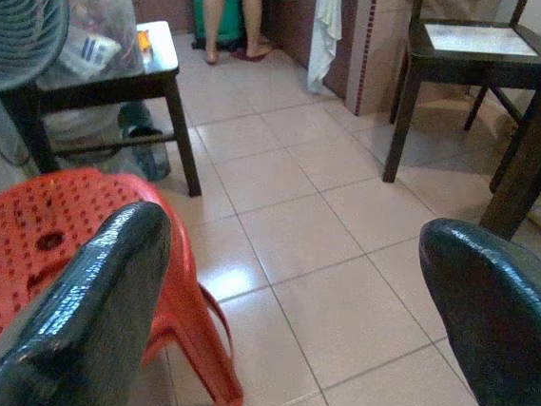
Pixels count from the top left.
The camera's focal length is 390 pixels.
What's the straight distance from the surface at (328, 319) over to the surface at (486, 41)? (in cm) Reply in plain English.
Around 86.7cm, point to point.
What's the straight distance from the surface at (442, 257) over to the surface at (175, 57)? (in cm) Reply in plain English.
Around 97.3cm, point to point.
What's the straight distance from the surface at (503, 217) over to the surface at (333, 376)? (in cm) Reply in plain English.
Around 54.9cm, point to point.
